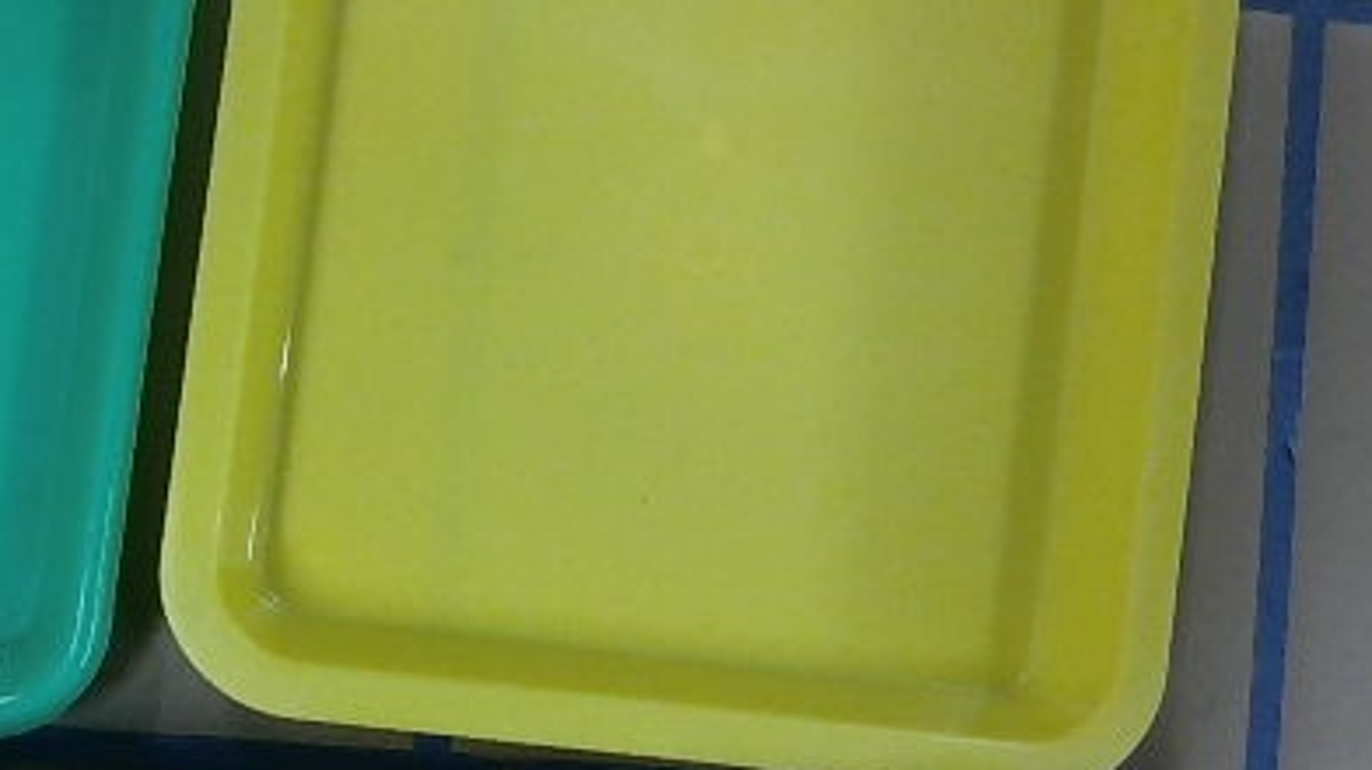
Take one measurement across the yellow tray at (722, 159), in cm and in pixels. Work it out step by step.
Physical size ≈ 26.1 cm
Edges: (225, 109), (1213, 210)
Apparent size = sqrt((1213 - 225)^2 + (210 - 109)^2) = 993 px
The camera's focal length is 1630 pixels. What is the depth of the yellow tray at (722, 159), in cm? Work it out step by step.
Depth = focal length * physical size / apparent size = 1630 * 26.1 / 993 = 42.8 cm
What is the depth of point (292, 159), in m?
0.423
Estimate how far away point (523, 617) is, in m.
0.438
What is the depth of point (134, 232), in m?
0.405
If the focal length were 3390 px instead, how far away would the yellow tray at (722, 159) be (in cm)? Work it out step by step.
Depth = focal length * physical size / apparent size = 3390 * 26.1 / 993 = 89.1 cm
